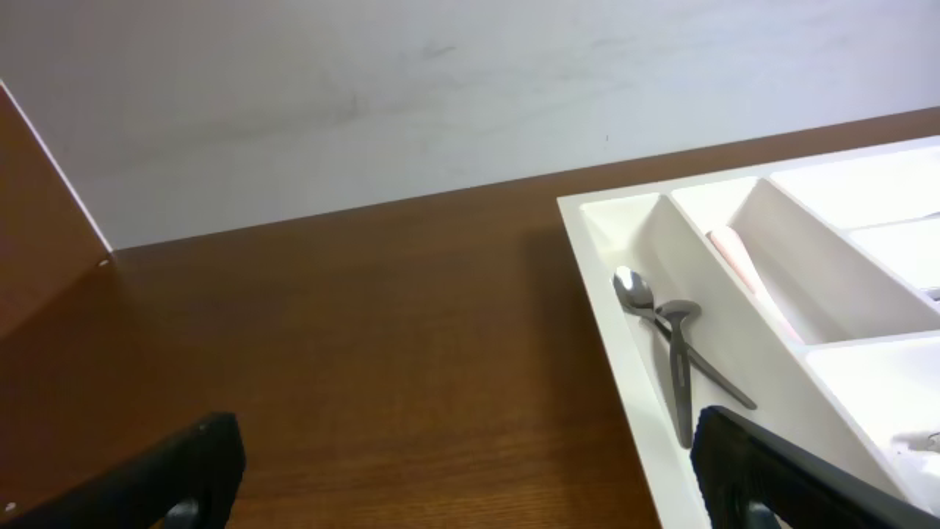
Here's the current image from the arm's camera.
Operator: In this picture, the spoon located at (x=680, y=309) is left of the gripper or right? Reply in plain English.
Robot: Relative to my fingers, the spoon located at (x=680, y=309) is on my right.
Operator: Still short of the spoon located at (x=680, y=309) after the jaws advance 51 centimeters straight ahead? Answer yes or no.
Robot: no
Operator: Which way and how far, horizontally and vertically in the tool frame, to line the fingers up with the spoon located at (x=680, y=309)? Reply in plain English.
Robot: The sideways and vertical offset from the gripper's axis to the spoon located at (x=680, y=309) is 15.4 centimeters right and 11.1 centimeters down.
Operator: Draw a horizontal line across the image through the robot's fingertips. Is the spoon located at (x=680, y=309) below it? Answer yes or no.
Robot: No.
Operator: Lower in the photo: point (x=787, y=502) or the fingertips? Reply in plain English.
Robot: In the photo, point (x=787, y=502) appears lower than the fingertips.
